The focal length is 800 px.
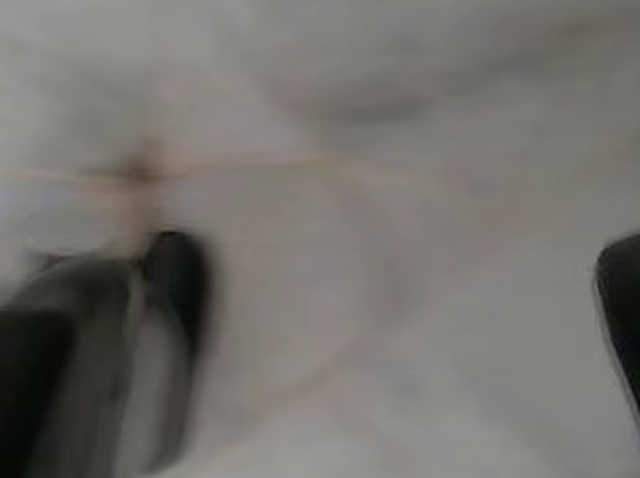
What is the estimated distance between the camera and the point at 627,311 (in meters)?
0.098

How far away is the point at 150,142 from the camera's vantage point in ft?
2.063

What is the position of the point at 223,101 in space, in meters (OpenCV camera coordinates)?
(-0.076, -0.107, 0.621)

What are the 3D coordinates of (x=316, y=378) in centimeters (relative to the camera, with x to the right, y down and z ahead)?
(-0.4, 11.1, 63.6)

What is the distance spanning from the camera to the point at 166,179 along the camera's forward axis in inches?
24.62

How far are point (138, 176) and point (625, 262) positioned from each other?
0.561 m

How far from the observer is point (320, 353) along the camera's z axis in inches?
24.97

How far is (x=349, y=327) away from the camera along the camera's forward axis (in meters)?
0.633

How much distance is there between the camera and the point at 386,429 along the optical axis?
0.644 meters

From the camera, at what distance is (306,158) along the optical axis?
62.2 centimetres

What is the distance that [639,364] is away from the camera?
9.6cm

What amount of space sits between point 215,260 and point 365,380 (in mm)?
152

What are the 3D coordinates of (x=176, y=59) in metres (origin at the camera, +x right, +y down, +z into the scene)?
(-0.113, -0.140, 0.622)

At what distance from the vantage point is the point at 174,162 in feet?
2.052
